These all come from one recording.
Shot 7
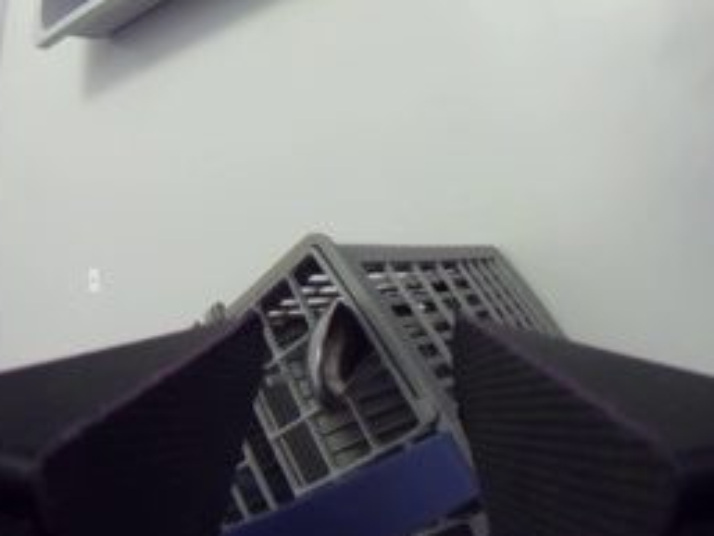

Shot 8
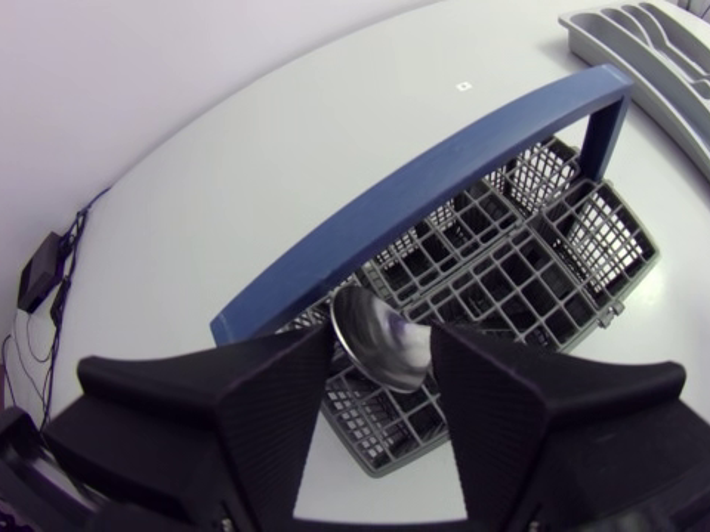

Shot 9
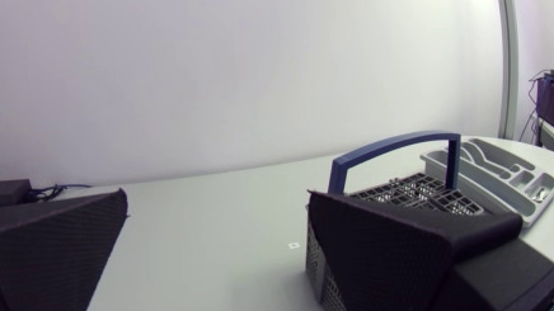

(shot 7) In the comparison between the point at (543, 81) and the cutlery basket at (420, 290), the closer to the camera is the cutlery basket at (420, 290).
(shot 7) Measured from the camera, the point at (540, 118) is 25.4cm away.
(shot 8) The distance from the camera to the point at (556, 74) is 34.4cm.
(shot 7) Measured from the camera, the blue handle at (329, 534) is 11.0cm away.
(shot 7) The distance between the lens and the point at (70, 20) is 39.7cm.
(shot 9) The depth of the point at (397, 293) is 6.1cm.
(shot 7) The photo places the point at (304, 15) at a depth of 33.4cm.
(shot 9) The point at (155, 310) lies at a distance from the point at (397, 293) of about 38.5cm.
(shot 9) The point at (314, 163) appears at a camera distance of 83.9cm.
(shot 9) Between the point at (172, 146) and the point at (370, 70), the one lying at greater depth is the point at (370, 70).
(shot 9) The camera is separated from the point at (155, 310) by 33.8cm.
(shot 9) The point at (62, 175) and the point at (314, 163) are 74.8cm apart.
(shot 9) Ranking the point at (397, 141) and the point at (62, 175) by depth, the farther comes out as the point at (62, 175).
